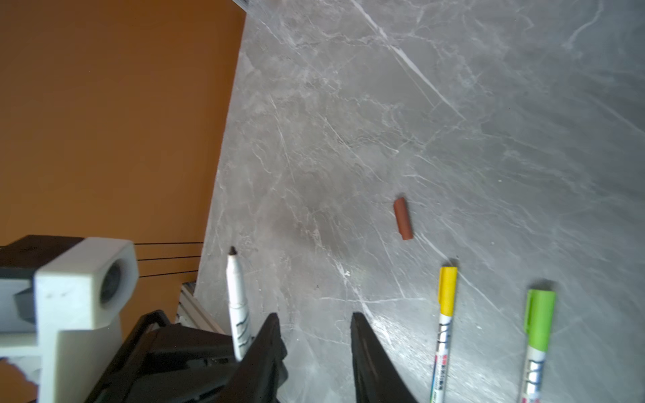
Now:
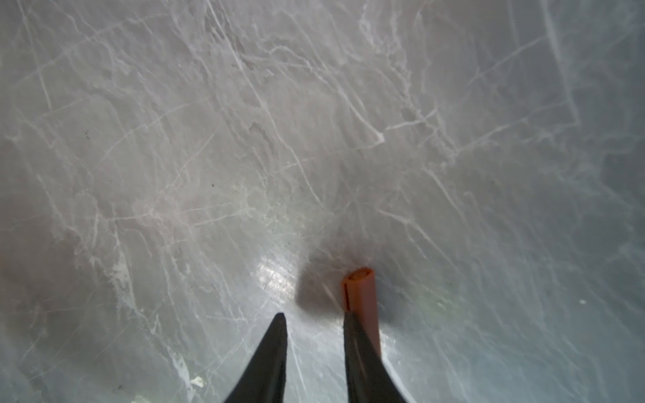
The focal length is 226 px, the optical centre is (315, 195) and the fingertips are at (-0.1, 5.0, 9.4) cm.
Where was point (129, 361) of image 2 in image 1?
[320, 272]
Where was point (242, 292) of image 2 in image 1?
[360, 225]
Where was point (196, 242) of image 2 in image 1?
[341, 211]
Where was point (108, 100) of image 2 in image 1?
[311, 173]
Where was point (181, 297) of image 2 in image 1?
[338, 235]
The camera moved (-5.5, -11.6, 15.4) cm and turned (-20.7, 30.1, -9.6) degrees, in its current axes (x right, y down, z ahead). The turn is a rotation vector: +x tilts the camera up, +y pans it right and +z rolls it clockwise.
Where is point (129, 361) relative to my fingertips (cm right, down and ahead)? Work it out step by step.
Match in image 1: (320, 272)
Lens distortion: small
Corrected for the turn = (320, 272) rotated by (20.7, -30.1, 9.6) degrees = (186, 180)
Parallax in y = 180 - 361 = -181 px
Pixels from centre = 180 - 195 = -15 px
Depth = (focal length × move down - pixels from centre × move ahead) / parallax = (226 × (-11.6) - (-15) × 15.4) / (-181) = (-2621.6 - (-231)) / (-181) = -2390.6 / (-181) = 13.2 cm
Right of the camera ≈ -10.9 cm
Down from the camera ≈ 9.1 cm
From the fingertips = (right, down, depth) - fingertips = (-10.9, 9.1, 13.2) - (-0.1, 5.0, 9.4) = (-10.8, 4.1, 3.8) cm
Between the fingers? no
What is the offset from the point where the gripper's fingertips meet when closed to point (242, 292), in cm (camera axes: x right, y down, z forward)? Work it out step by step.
Match in image 1: (360, 225)
Lens distortion: small
Corrected for the turn = (360, 225) rotated by (20.7, -30.1, 9.6) degrees = (238, 137)
Parallax in y = 137 - 292 = -155 px
Pixels from centre = 137 - 195 = -58 px
Depth = (focal length × move down - pixels from centre × move ahead) / parallax = (226 × (-11.6) - (-58) × 15.4) / (-155) = (-2621.6 - (-893.2)) / (-155) = -1728.4 / (-155) = 11.2 cm
Right of the camera ≈ -3.6 cm
Down from the camera ≈ 4.5 cm
From the fingertips = (right, down, depth) - fingertips = (-3.6, 4.5, 11.2) - (-0.1, 5.0, 9.4) = (-3.5, -0.5, 1.8) cm
Between the fingers? no
